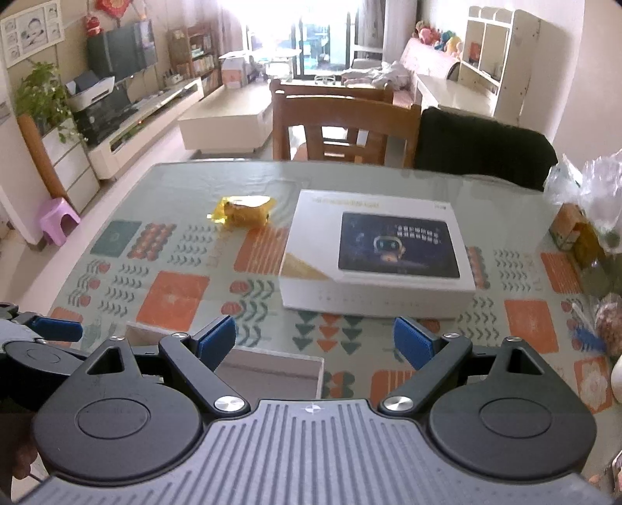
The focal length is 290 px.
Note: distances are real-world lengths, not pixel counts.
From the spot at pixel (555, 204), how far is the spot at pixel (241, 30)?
4.461 m
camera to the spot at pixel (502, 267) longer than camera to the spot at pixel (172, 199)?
nope
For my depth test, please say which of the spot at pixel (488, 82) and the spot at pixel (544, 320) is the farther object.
the spot at pixel (488, 82)
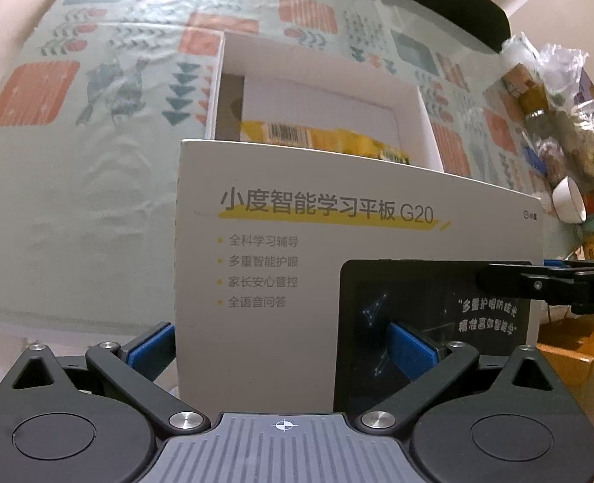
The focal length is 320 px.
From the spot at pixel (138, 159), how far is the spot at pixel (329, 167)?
0.227 m
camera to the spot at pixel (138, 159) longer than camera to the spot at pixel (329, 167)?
yep
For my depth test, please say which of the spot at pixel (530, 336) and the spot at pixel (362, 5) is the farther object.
the spot at pixel (362, 5)
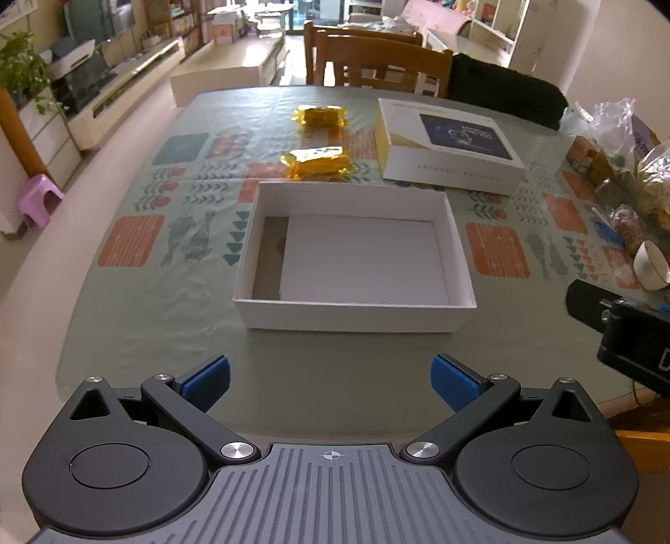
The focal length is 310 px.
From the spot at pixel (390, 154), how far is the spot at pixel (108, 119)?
2.640 m
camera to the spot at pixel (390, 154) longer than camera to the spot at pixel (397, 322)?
yep
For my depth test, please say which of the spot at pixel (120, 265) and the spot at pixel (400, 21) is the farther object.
the spot at pixel (400, 21)
